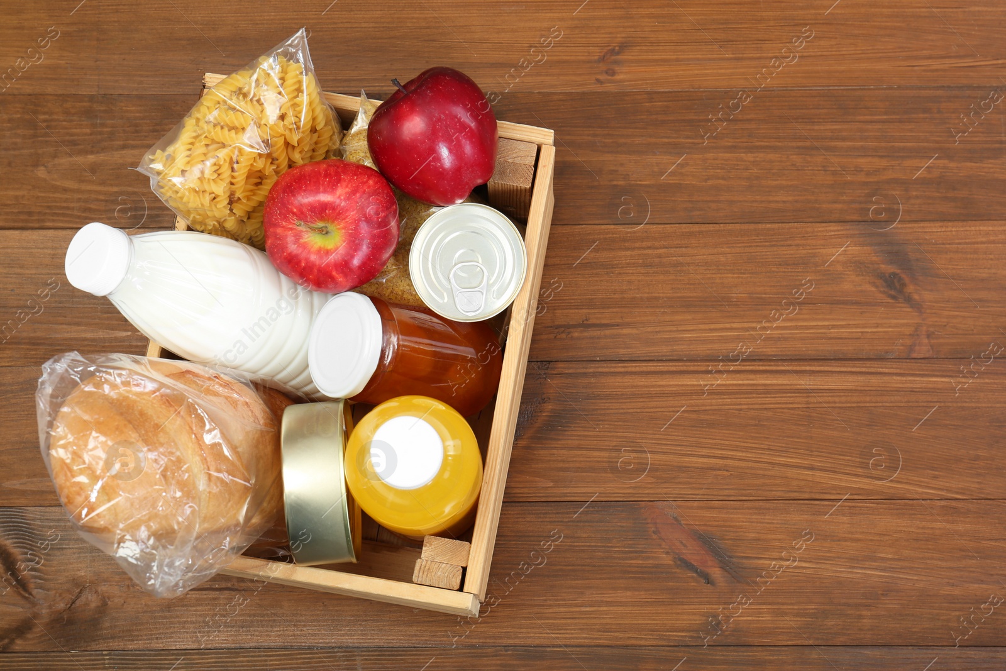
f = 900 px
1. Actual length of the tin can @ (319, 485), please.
around 97 millimetres
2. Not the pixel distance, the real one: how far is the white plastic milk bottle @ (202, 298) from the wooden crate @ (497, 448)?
around 207 millimetres
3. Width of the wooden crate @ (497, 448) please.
around 243 millimetres
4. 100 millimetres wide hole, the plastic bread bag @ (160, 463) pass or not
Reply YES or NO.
NO
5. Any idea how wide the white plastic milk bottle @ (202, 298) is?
around 78 millimetres
